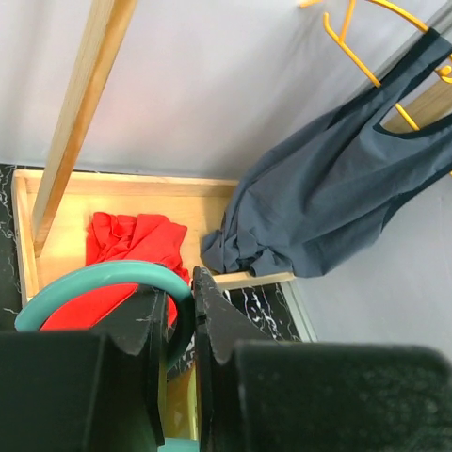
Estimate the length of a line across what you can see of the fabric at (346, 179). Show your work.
Real size ≈ 22.5 cm
Opposite edges: (306, 125), (383, 227)
Size in the image = sqrt((383 - 306)^2 + (227 - 125)^2) = 128 px
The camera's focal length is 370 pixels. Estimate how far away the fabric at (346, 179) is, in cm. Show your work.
Distance = focal length * real size / size in the image = 370 * 22.5 / 128 = 65.0 cm
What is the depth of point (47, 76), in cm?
52.2
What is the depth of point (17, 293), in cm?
55.5
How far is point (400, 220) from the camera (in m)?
0.682
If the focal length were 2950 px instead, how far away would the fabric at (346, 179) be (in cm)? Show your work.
Distance = focal length * real size / size in the image = 2950 * 22.5 / 128 = 518.6 cm
